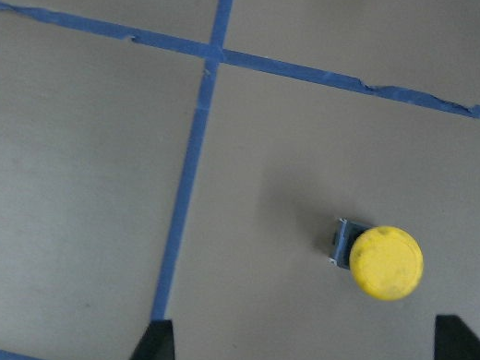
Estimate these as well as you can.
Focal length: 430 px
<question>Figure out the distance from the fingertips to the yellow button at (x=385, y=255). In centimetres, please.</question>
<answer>about 7.4 cm</answer>
